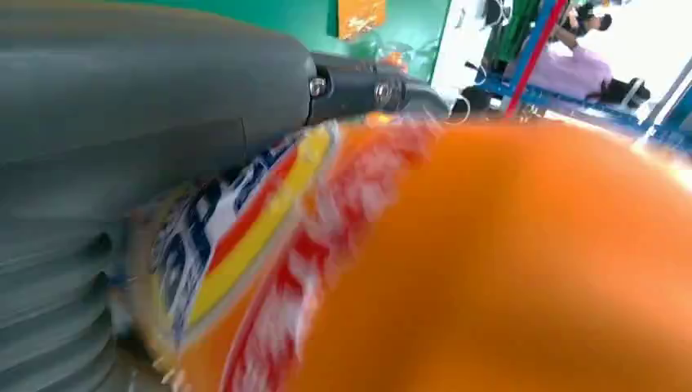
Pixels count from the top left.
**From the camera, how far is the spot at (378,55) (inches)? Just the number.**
23.1

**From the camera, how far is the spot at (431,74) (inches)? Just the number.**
32.1

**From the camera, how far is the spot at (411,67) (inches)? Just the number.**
28.6

